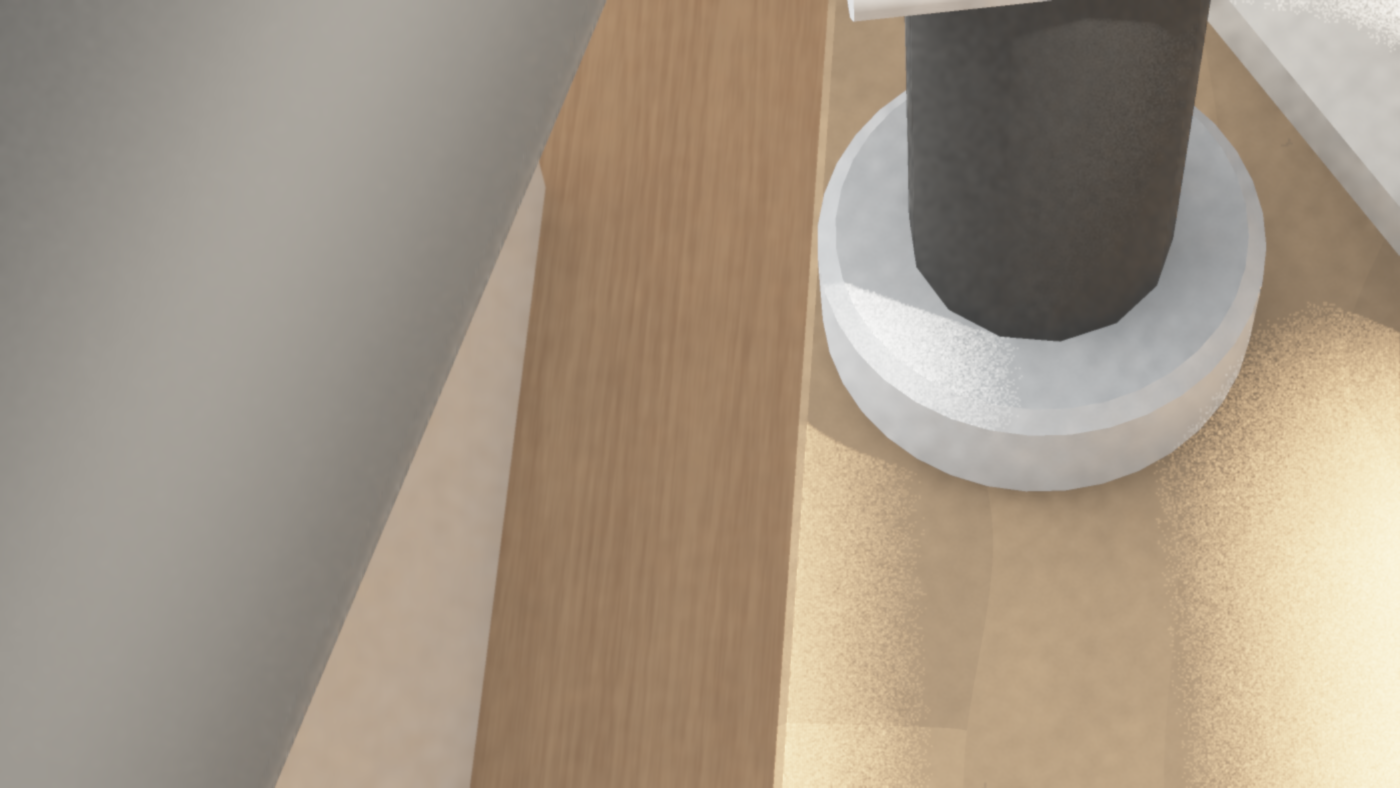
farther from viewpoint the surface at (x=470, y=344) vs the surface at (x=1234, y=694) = the surface at (x=470, y=344)
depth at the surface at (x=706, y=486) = 1.582 m
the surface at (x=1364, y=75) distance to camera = 0.579 m
